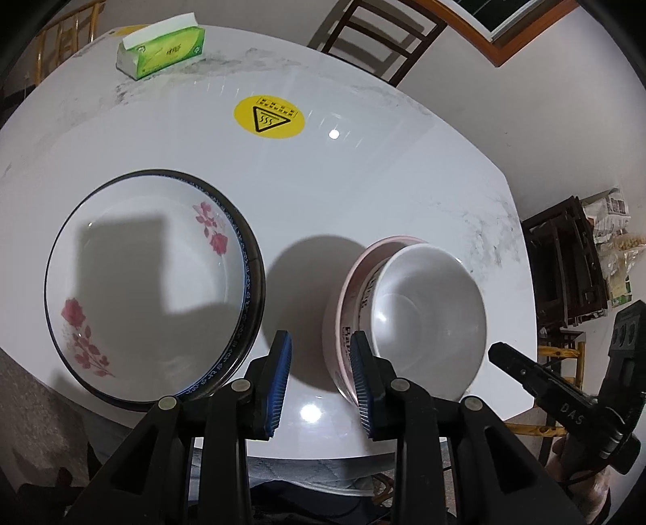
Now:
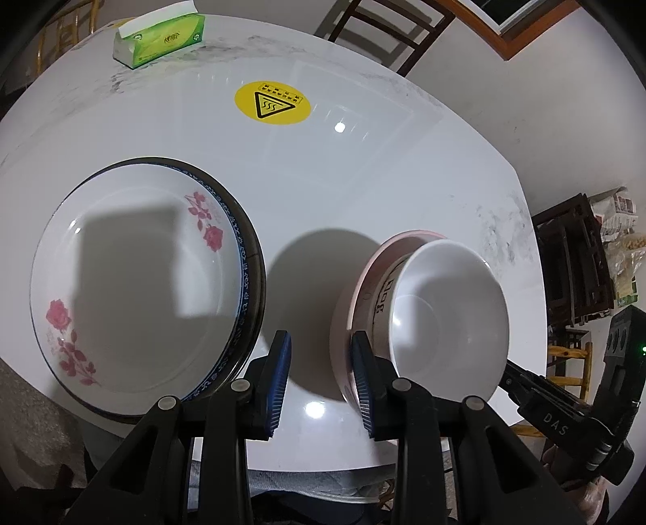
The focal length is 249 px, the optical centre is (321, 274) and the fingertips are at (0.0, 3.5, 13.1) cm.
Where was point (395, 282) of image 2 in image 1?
[376, 281]
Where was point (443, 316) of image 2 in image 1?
[426, 314]
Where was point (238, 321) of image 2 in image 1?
[241, 319]
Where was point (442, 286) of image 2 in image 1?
[424, 286]
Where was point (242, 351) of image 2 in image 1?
[242, 348]
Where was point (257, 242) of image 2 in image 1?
[257, 248]
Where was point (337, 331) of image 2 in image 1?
[329, 327]
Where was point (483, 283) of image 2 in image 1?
[461, 283]
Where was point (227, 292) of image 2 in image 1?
[231, 293]
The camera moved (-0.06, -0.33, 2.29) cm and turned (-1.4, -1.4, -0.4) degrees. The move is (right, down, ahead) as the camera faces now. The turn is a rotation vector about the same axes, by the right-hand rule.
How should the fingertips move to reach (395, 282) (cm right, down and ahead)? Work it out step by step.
Same point in image 1: (376, 281)
Lens distortion: small
With the camera's turn undone = (376, 281) rotated by (1.4, 1.4, 0.4) degrees = (382, 275)
Shift in x = 382 − 395 = -13 px
Pixels from centre = 382 − 321 = 61 px
Depth = (focal length × move right − pixels from centre × move ahead) / shift = (249 × (-0.06) − 61 × 2.29) / (-13) = (-14.94 − 139.69) / (-13) = -154.63 / (-13) = 11.9 cm
Right of the camera = (x − centre x) × depth / focal length = (395 − 321) × 11.9 / 249 = 3.5 cm
Down from the camera = (y − centre y) × depth / focal length = (282 − 274) × 11.9 / 249 = 0.4 cm
From the fingertips = (right, down, depth) − fingertips = (3.5, 0.4, 11.9) − (0.0, 3.5, 13.1) = (3.5, -3.1, -1.2) cm
Between the fingers? no
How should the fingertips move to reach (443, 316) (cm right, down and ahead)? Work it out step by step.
Same point in image 1: (426, 314)
Lens distortion: too large to triangulate
Depth by eye ≈ 18.3 cm
Right of the camera ≈ 9.9 cm
Down from the camera ≈ 3.4 cm
From the fingertips = (right, down, depth) − fingertips = (9.9, 3.4, 18.3) − (0.0, 3.5, 13.1) = (9.9, -0.1, 5.2) cm
Between the fingers? no
